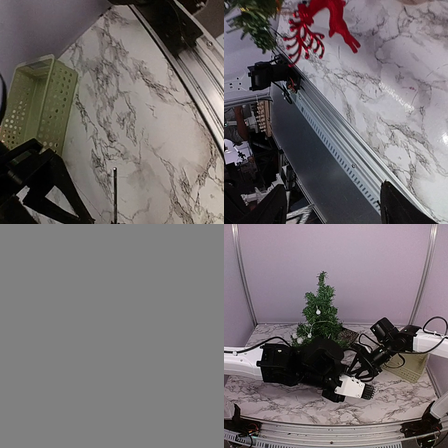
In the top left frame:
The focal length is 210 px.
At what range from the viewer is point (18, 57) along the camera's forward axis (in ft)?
1.956

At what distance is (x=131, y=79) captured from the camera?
0.385 metres

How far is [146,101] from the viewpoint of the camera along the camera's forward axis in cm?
35.2

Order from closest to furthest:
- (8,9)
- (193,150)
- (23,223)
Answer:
(23,223) < (193,150) < (8,9)

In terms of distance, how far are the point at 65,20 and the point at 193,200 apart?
0.547 meters

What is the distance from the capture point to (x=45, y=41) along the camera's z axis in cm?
58.4

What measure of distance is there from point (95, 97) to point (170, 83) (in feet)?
0.543

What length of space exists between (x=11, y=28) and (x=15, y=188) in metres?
0.517

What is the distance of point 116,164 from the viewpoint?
36.1cm

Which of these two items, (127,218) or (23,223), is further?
(127,218)

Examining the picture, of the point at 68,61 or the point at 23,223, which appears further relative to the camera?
the point at 68,61

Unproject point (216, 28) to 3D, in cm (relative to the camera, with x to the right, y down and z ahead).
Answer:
(17.7, -14.5, 30.2)

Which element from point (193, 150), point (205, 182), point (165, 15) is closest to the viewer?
point (205, 182)

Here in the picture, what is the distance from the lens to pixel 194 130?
0.290 m

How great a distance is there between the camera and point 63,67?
0.445 meters

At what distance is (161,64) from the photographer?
35.1 centimetres

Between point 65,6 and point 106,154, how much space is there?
411 mm

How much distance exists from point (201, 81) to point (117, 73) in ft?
0.559

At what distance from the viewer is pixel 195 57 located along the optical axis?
31.8cm

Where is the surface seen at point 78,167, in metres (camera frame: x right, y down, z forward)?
(-0.070, 0.115, 0.416)

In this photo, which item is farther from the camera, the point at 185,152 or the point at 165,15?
the point at 165,15

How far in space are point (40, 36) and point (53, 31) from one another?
4.3 cm

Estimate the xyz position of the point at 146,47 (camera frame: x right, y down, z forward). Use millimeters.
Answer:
(66, -124, 379)
